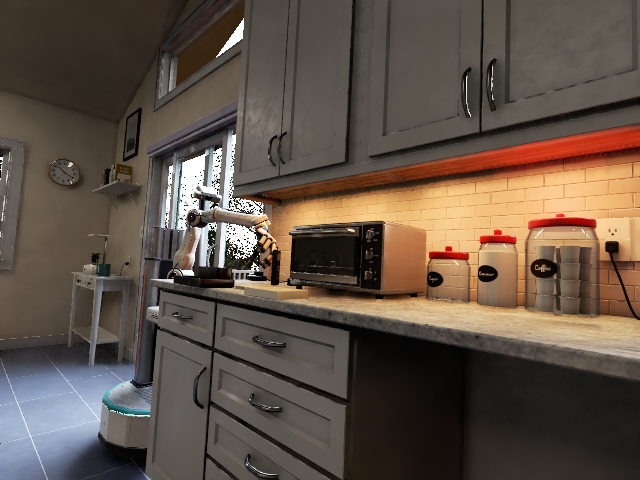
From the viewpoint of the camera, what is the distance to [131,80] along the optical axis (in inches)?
151.18

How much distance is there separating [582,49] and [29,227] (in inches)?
185.35

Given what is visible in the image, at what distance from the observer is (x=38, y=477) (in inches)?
62.67

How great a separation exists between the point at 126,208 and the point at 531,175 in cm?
393.4

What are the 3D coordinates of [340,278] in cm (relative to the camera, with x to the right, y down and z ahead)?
(6.8, 12.8, 118.0)

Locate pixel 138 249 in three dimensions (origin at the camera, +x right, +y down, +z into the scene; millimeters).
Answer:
(-1803, 94, 3531)

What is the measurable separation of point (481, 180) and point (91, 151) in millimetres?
4445

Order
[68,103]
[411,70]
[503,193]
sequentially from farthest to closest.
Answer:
[68,103] > [503,193] > [411,70]

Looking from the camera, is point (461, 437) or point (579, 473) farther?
point (461, 437)

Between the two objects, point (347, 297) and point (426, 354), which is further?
point (347, 297)

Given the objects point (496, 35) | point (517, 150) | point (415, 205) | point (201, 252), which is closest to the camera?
point (496, 35)

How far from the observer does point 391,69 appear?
1.16 m

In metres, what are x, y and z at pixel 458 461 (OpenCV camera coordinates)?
(0.455, 0.728, 1.168)

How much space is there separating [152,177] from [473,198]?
3096 millimetres

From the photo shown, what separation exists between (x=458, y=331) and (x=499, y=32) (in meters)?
0.80

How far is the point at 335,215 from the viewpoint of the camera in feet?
5.60

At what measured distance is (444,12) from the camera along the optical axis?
1044 millimetres

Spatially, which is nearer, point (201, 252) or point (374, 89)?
point (374, 89)

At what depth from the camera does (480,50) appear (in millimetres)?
951

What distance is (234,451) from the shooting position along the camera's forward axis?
1066mm

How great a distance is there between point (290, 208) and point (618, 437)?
1.55 meters

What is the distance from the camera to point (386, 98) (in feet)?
3.81

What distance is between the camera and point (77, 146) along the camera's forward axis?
4068 millimetres
